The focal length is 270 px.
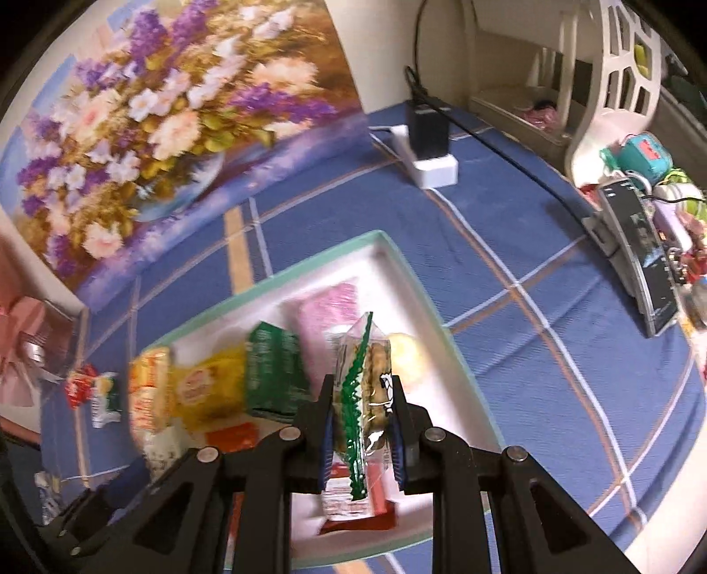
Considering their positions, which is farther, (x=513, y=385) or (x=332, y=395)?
(x=513, y=385)

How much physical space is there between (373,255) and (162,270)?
1.043ft

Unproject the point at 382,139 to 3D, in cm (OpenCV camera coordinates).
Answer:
(3.6, -25.3, 34.5)

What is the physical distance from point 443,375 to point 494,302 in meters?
0.078

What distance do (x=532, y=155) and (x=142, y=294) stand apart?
614mm

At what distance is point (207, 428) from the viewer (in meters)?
0.199

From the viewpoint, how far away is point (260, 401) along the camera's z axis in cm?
15.8

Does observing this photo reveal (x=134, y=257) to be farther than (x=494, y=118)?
No

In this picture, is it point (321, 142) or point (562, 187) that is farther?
point (321, 142)

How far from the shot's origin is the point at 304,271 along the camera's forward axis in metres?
0.235

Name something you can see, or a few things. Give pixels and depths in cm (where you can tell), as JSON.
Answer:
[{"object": "clear green-edged biscuit packet", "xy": [364, 388]}, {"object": "black adapter", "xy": [431, 145], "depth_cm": 24.4}]

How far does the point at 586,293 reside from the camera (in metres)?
0.190

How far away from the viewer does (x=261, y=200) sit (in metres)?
0.335

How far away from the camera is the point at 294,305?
0.697ft

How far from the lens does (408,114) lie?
0.748 ft

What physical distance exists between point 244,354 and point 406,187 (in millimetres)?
245

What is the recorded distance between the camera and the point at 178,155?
25.4cm

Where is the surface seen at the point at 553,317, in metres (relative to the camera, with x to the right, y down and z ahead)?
(0.169, 0.006, 0.191)
